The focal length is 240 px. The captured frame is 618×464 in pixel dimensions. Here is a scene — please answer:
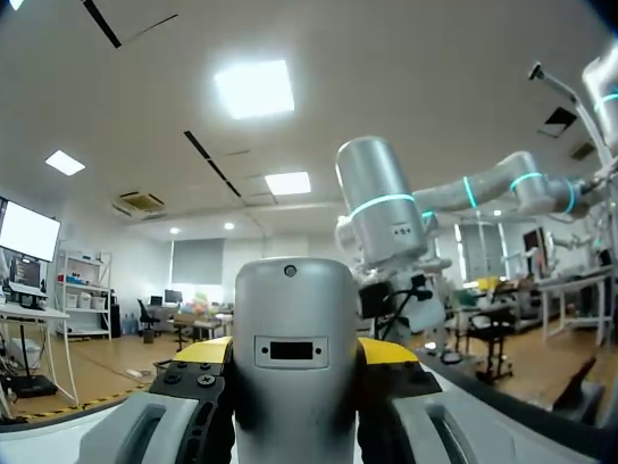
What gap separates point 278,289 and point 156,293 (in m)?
6.15

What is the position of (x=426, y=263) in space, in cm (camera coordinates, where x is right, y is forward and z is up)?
(101.6, 189.4, -26.5)

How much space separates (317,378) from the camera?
0.07m

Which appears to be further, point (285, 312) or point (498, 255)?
point (498, 255)

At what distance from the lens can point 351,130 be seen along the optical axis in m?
2.44

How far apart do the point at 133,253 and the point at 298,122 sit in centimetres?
459.5

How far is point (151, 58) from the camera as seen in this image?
1228 mm

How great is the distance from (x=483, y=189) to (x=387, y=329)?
23.65 inches

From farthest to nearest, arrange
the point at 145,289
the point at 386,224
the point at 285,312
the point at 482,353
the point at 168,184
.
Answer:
1. the point at 145,289
2. the point at 168,184
3. the point at 482,353
4. the point at 386,224
5. the point at 285,312

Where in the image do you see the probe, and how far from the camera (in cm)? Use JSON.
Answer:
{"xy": [293, 411], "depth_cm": 6.6}

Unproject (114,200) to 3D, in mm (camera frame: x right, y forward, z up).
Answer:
(-3543, 3312, 597)

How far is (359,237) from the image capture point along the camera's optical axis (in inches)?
12.62

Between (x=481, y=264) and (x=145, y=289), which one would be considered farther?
(x=145, y=289)

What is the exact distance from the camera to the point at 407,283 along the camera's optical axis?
0.872 feet

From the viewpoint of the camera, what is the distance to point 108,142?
196.5 centimetres

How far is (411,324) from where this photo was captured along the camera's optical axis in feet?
0.82

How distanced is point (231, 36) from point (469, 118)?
250.6 centimetres

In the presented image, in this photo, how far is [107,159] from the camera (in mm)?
2249
